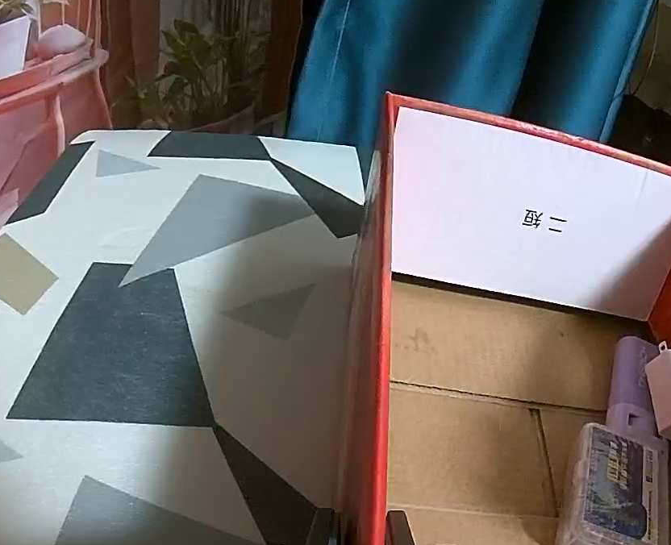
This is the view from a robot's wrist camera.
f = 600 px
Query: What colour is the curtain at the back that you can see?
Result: Teal blue
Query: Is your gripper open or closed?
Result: Slightly open
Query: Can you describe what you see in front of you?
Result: I see an open red-edged box with a cardboard bottom and a white sheet with printed characters on its far inner wall. A few items, including a purple object and a clear plastic case, sit at its right side. To the left is a surface with a geometric pattern, with curtains and a leafy plant in the background.
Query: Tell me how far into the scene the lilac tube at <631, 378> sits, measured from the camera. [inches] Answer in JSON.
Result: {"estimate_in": 13.0}
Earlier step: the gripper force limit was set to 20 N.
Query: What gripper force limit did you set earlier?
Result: I set the gripper force limit to 20 N.
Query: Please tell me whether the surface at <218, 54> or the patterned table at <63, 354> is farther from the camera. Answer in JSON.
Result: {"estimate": "surface at <218, 54>"}
